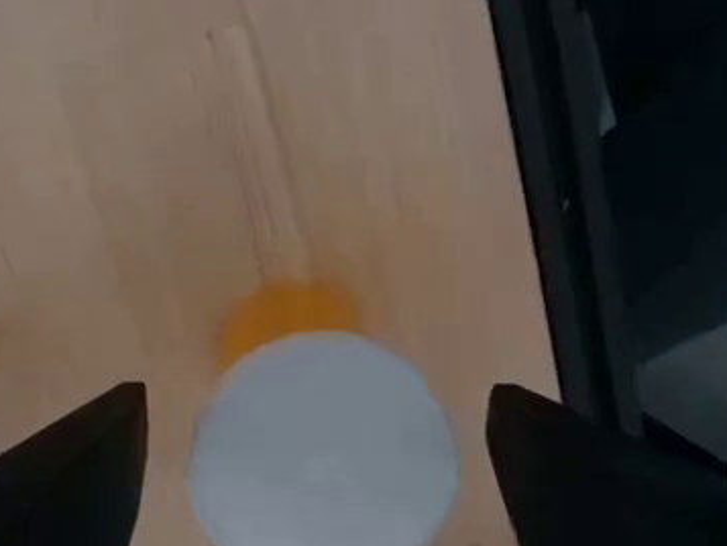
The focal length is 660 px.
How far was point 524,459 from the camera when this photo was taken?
97 mm

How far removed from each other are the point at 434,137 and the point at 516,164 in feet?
0.076

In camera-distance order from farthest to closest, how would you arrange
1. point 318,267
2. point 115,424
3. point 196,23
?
point 318,267, point 196,23, point 115,424

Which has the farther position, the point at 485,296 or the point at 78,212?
the point at 485,296

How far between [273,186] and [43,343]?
7.3 centimetres

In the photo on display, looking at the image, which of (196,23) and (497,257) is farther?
(497,257)

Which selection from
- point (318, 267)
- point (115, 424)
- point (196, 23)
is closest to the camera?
point (115, 424)

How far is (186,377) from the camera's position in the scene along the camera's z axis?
17.4 cm

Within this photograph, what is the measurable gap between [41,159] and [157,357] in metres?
0.058

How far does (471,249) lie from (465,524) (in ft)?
0.279

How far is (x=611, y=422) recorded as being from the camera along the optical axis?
194 mm

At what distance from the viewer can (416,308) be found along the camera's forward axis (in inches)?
7.29

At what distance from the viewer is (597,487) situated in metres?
0.081

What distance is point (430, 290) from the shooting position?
185mm

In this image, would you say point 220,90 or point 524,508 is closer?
point 524,508

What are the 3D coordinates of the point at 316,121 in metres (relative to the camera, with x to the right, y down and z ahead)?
(-0.012, -0.038, 0.168)

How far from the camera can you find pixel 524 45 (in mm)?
173

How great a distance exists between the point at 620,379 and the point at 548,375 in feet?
0.060

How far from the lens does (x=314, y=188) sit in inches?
6.77

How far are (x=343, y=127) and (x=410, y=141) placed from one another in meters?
0.018

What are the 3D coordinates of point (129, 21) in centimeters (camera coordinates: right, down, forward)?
(-5.5, -5.9, 15.2)

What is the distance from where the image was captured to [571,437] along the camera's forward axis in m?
0.088

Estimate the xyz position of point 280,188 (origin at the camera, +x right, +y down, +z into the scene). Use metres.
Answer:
(-0.022, -0.022, 0.170)
